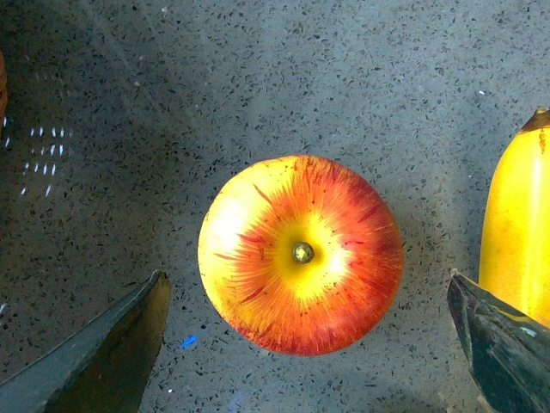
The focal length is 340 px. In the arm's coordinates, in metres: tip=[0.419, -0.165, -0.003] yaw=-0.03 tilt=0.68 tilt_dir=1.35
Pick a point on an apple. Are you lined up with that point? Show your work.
Apple: at (301, 249)
Going straight down, the gripper lands at: (298, 281)
Error right in the picture ≈ 0.000 m
Error up in the picture ≈ 0.010 m
Picture right, in the arm's axes = (cos(yaw), sin(yaw)) = (cos(-0.03), sin(-0.03)) = (1.000, -0.030)
Picture up, in the arm's axes = (-sin(yaw), cos(yaw)) = (0.030, 1.000)
Move = error right × picture right + error up × picture up = 0.000 × (1.000, -0.030) + 0.010 × (0.030, 1.000) = (0.000, 0.010) m
Goal = tip + move = (0.419, -0.165) + (0.000, 0.010) = (0.419, -0.155) m
Length of the move = √(0.000² + 0.010²) = 0.010 m
Lined up (within 0.02 m)? 0.010 < 0.02, so yes
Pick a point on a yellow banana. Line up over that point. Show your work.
Yellow banana: at (514, 262)
Going straight down, the gripper lands at: (298, 281)
Error right in the picture ≈ 0.104 m
Error up in the picture ≈ 0.007 m
Picture right, in the arm's axes = (cos(yaw), sin(yaw)) = (cos(-0.03), sin(-0.03)) = (1.000, -0.030)
Picture up, in the arm's axes = (-sin(yaw), cos(yaw)) = (0.030, 1.000)
Move = error right × picture right + error up × picture up = 0.104 × (1.000, -0.030) + 0.007 × (0.030, 1.000) = (0.104, 0.004) m
Goal = tip + move = (0.419, -0.165) + (0.104, 0.004) = (0.523, -0.161) m
Length of the move = √(0.104² + 0.004²) = 0.104 m
Lined up before moving (within 0.02 m)? 0.104 ≥ 0.02, so no
